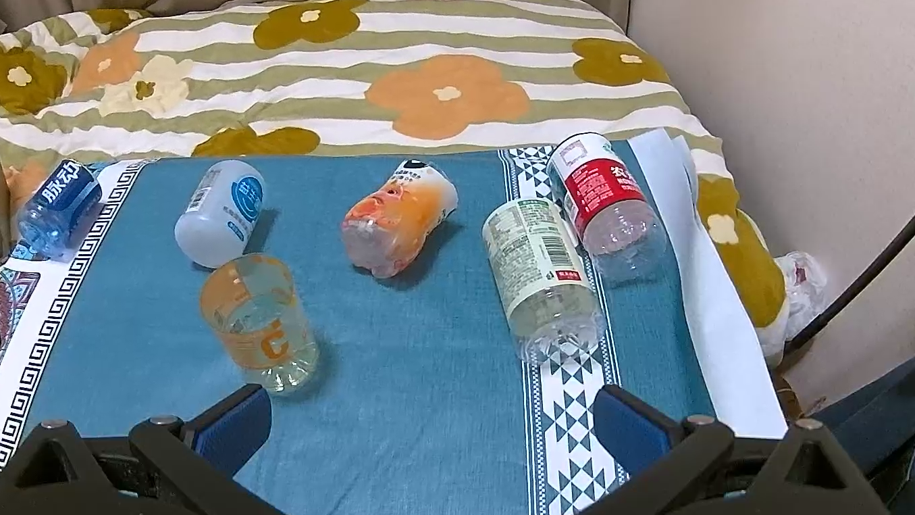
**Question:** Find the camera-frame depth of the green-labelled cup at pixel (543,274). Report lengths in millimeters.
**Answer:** I'd estimate 309 millimeters.

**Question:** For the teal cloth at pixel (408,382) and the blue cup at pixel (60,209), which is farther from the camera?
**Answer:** That would be the blue cup.

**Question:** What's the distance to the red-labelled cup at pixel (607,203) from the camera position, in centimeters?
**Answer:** Somewhere near 35.7 centimeters.

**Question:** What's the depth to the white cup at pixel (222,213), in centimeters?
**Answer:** 35.9 centimeters.

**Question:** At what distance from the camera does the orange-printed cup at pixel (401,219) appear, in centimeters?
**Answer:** The orange-printed cup at pixel (401,219) sits about 35.3 centimeters away.

